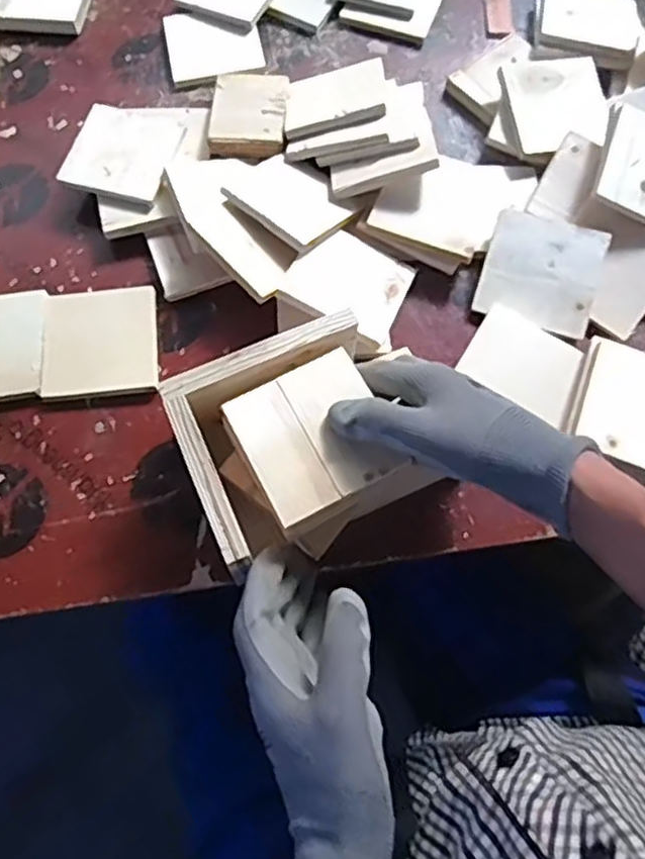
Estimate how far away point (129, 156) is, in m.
0.634
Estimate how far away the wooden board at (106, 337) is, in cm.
58.7
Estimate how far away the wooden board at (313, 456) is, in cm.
46.1
